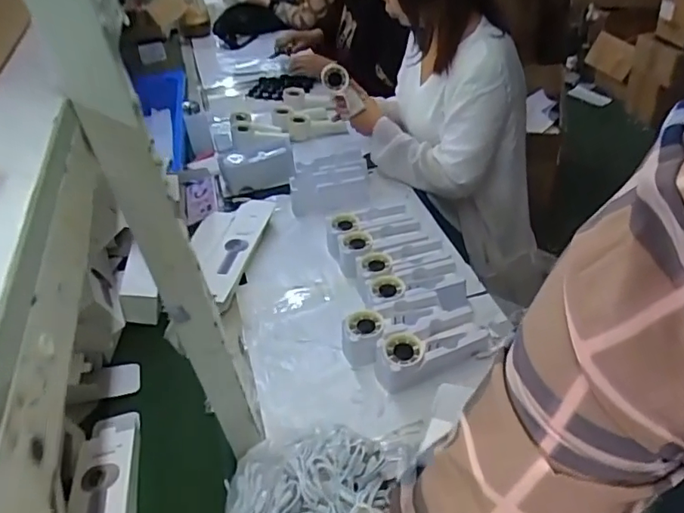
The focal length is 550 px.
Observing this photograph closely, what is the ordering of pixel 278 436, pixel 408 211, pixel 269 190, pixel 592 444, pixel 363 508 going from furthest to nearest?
pixel 269 190 → pixel 408 211 → pixel 278 436 → pixel 363 508 → pixel 592 444

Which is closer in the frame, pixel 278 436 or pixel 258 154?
pixel 278 436

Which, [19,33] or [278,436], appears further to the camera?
[278,436]

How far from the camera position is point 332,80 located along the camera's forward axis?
117.7 centimetres

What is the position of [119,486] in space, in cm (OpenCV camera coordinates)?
(-27.0, 28.2, 68.0)

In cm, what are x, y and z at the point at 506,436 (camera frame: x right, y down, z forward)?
(7.3, 8.0, 23.7)

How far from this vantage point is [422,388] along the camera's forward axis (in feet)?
2.518

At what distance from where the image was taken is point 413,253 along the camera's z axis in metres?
0.935

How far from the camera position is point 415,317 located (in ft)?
2.674

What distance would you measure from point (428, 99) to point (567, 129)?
1.138 meters

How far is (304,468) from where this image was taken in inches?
25.28

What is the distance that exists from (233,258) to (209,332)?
43.9 cm

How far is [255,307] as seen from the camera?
94.1 centimetres

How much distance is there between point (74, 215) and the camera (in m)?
0.350

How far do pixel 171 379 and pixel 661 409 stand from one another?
0.829m

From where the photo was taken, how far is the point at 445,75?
1.104m

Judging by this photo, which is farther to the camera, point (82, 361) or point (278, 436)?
point (82, 361)

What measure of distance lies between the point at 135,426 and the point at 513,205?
89.8cm

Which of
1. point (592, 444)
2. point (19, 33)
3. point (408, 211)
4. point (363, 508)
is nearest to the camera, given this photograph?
point (592, 444)

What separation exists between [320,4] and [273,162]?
112.1 cm

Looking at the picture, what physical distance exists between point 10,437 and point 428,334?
0.636 m

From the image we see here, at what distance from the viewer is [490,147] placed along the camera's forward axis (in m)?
1.064

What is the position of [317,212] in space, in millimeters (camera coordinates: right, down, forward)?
(-50, -90, 1133)
